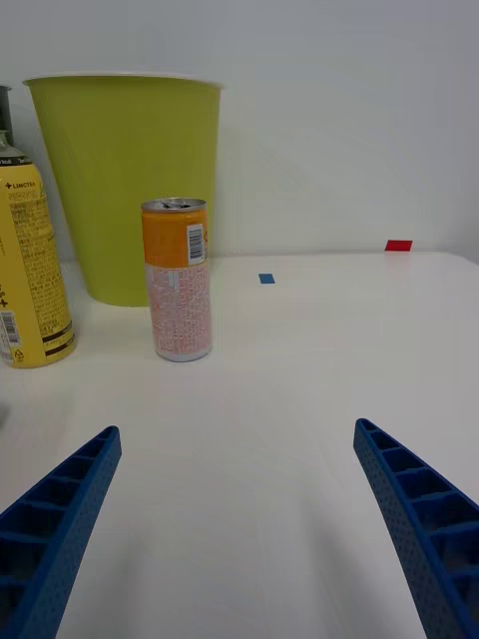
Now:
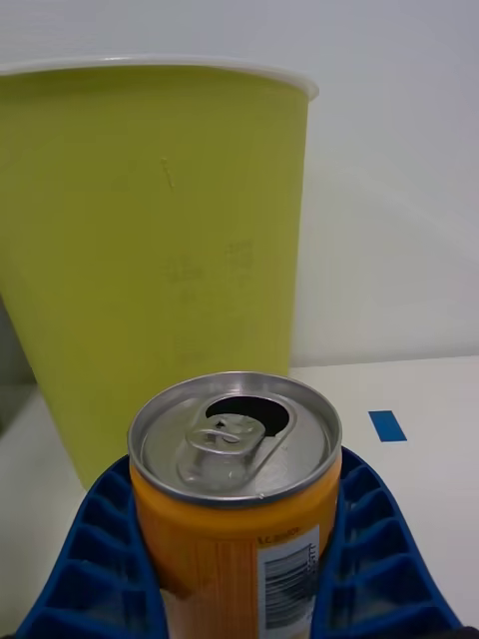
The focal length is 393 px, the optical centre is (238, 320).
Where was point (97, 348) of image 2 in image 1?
[113, 204]
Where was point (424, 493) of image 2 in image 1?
[275, 299]
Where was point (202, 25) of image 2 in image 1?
[164, 30]
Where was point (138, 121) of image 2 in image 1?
[140, 97]
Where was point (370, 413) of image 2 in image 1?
[259, 274]
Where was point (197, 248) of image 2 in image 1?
[163, 156]
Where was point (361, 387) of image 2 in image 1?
[258, 265]
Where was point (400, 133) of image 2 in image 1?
[283, 108]
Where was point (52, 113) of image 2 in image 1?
[105, 91]
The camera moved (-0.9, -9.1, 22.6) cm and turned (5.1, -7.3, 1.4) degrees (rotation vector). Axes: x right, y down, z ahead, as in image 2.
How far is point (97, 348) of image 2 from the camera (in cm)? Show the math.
Same point in image 1: (113, 204)
Lens distortion: small
Without the rotation = (113, 204) rotated by (-5.1, 7.3, -1.4) degrees = (166, 246)
Shift in y = 246 - 348 = -102 px
Pixels from centre = 246 - 320 = -74 px
Depth = (focal length × move down - pixels from centre × move ahead) / shift = (393 × (-9.1) - (-74) × 22.6) / (-102) = (-3576.3 - (-1672.4)) / (-102) = -1903.9 / (-102) = 18.7 cm
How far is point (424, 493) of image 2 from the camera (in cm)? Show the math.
Same point in image 1: (275, 299)
Lens distortion: small
Without the rotation = (275, 299) rotated by (-5.1, 7.3, -1.4) degrees = (326, 332)
Shift in y = 332 - 493 = -161 px
Pixels from centre = 332 - 320 = 12 px
Depth = (focal length × move down - pixels from centre × move ahead) / shift = (393 × (-9.1) - 12 × 22.6) / (-161) = (-3576.3 - 271.2) / (-161) = -3847.5 / (-161) = 23.9 cm
